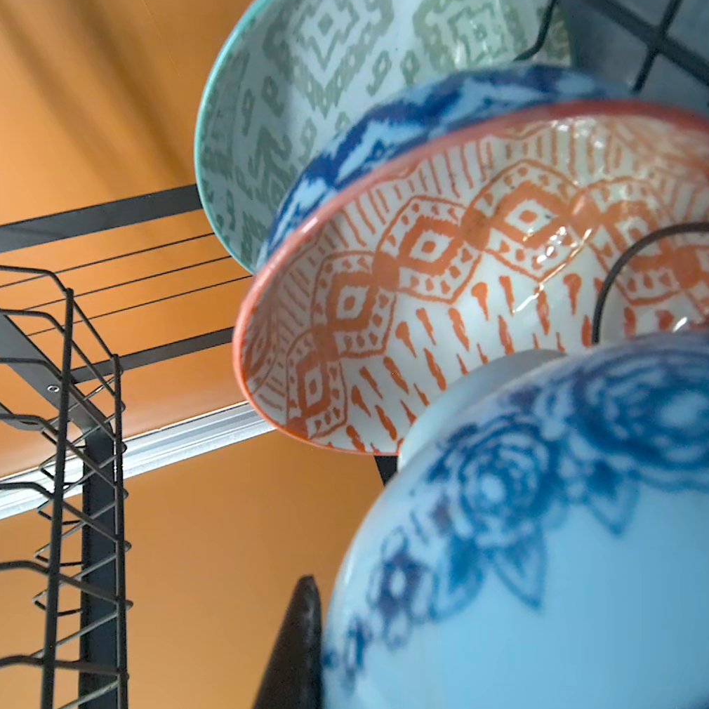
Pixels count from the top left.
- need to line the fingers up with the blue-white floral bowl near (669, 542), which way, left or right? Reply in plain English.
- Right, as far as I can tell.
- by how far is the blue-white floral bowl near (669, 542) above or below the gripper axis in the wrist cam image
Report lengths in cm. Round it. Reply in plain English.
- A correction of 5 centimeters up.
